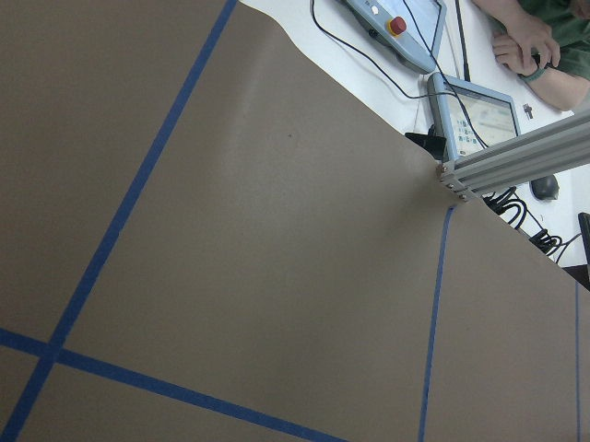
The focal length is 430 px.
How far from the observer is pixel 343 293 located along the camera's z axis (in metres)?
0.473

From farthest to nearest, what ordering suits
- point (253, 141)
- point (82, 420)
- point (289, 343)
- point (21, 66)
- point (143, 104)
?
1. point (253, 141)
2. point (289, 343)
3. point (143, 104)
4. point (21, 66)
5. point (82, 420)

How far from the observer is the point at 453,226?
62.3 cm

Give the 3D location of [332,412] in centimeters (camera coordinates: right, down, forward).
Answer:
(3.7, 19.0, 42.9)

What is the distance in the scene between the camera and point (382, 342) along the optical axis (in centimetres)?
49.0

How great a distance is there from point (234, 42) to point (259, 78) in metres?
0.045

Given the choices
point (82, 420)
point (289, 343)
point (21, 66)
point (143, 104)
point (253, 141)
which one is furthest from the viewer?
point (253, 141)

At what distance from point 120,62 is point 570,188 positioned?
1.209 meters

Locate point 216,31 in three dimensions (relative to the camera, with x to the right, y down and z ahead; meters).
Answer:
(-0.083, -0.202, 0.450)

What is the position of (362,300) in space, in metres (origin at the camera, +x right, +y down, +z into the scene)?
(0.076, 0.088, 0.487)

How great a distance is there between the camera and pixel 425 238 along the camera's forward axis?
1.904 feet

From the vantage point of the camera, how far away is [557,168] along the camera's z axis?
1.754 ft

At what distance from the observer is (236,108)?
444 millimetres

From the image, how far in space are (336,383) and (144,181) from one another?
27.4 cm

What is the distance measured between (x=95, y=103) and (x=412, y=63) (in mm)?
631

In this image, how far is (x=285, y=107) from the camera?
1.587 ft

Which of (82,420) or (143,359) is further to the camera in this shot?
(143,359)

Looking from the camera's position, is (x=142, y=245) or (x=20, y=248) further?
(x=142, y=245)

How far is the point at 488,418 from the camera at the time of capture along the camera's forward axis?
1.881 feet

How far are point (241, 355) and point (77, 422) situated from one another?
0.449 ft

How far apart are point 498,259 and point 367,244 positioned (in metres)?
0.289

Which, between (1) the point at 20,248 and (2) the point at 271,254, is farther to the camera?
(2) the point at 271,254

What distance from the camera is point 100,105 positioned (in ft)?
1.186
